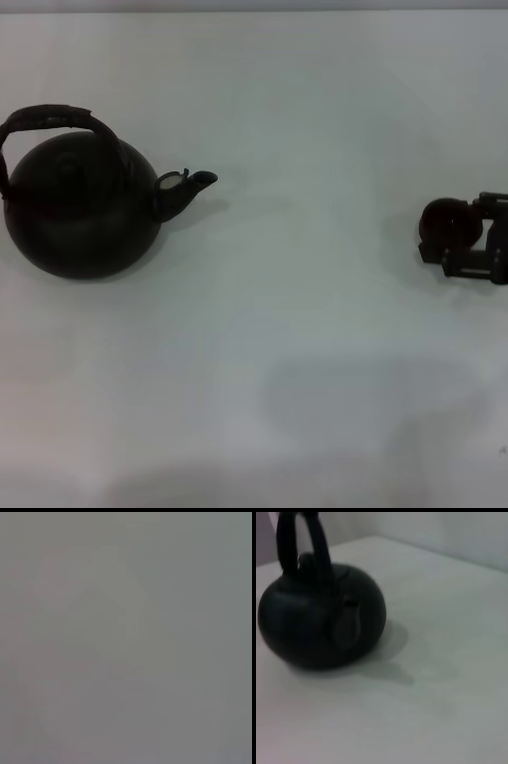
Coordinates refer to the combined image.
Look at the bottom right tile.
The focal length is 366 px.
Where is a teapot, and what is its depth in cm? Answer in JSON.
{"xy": [322, 615], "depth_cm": 33.8}
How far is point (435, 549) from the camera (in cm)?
67.7
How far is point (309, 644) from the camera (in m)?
0.347
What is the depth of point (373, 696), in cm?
33.9
